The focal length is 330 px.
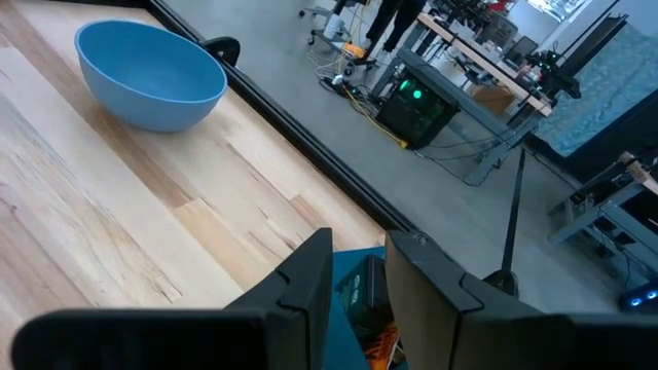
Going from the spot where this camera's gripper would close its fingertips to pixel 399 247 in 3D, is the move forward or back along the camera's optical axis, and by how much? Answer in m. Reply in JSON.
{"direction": "back", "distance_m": 0.020}

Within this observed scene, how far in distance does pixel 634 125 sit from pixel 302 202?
5.657 meters

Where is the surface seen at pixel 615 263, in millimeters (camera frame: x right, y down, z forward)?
(2874, 763, 3337)

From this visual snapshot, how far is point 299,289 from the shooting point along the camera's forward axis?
6.6cm

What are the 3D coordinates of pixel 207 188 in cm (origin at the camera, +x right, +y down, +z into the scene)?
(-13.8, 0.1, 37.6)

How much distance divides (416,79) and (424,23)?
511 millimetres

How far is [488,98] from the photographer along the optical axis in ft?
10.361

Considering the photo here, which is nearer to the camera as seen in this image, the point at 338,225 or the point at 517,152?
the point at 338,225

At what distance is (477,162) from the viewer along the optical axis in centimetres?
333.2

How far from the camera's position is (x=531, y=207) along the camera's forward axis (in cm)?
342.8

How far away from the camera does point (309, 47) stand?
11.535ft

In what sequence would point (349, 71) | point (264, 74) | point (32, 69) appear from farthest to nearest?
point (349, 71)
point (264, 74)
point (32, 69)

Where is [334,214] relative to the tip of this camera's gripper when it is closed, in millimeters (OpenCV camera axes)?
(-3, 18, 346)

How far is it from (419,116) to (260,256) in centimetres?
279.5

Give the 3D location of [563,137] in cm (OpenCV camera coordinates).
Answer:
(337.4, -72.7, 477.8)

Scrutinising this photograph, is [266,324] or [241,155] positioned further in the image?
[241,155]

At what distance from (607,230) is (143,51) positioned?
4.121 meters

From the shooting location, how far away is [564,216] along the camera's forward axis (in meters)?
3.326

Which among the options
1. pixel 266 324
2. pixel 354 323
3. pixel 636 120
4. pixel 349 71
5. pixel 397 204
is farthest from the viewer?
pixel 636 120

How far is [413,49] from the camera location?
3.289 metres

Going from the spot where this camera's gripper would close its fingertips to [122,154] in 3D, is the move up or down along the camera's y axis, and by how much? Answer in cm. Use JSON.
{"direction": "up", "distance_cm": 5.3}

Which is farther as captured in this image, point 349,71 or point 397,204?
point 349,71

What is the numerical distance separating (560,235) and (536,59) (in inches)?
62.42

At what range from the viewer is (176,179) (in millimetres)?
364

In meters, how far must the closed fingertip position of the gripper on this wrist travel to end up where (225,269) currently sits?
0.244

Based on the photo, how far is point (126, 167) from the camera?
342mm

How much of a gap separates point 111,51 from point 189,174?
0.571 ft
